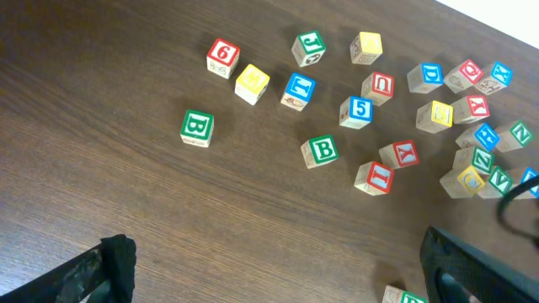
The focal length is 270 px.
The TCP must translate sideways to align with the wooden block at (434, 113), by 22 centimeters right.
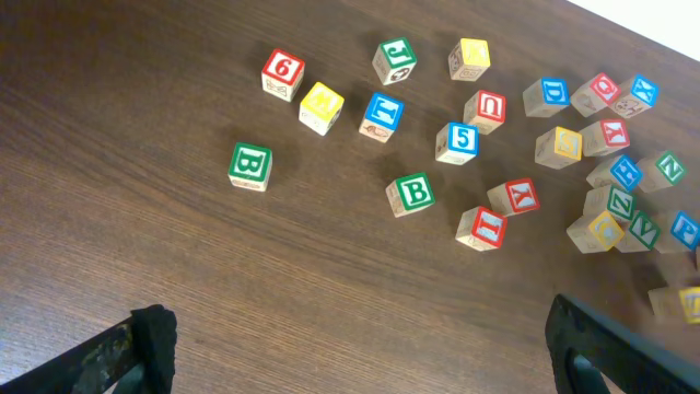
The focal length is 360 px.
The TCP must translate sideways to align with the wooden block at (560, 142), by 21 centimeters right.
